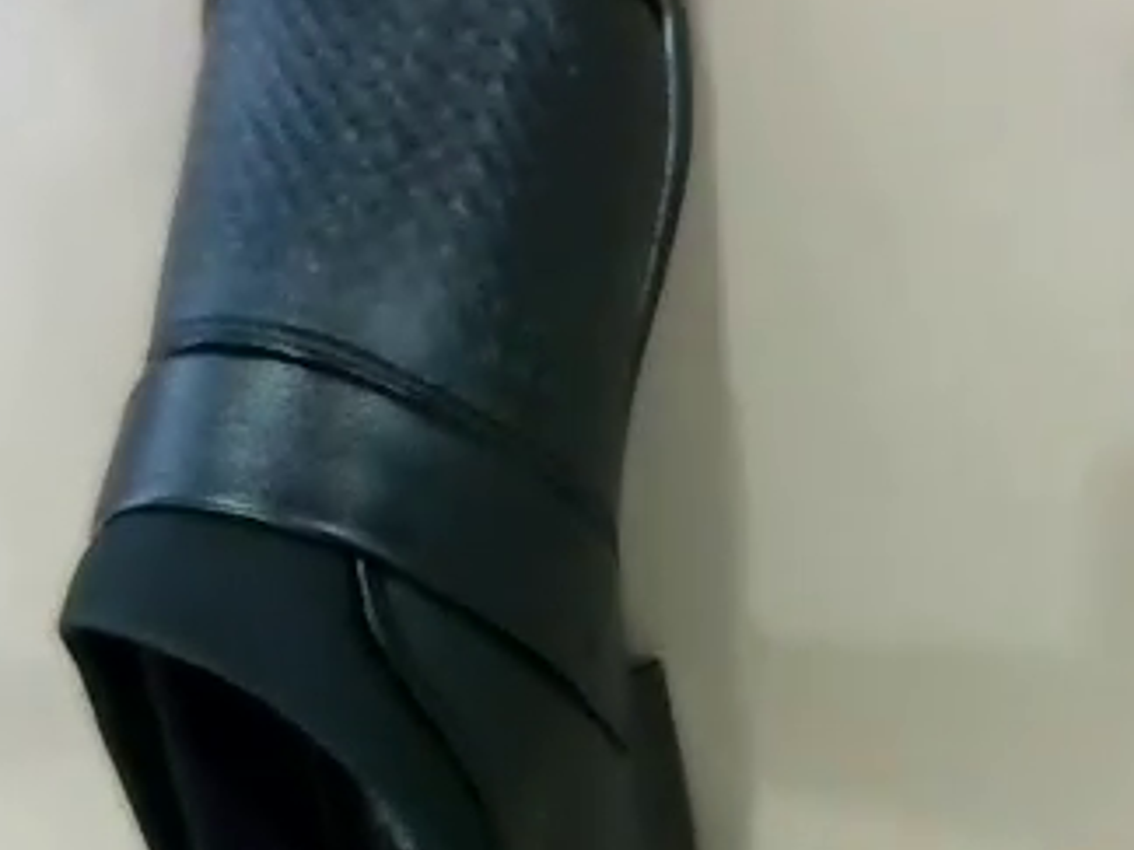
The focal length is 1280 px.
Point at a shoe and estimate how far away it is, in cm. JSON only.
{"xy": [348, 631], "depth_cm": 15.3}
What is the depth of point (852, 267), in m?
0.20
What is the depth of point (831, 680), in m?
0.22
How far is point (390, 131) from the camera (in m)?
0.17
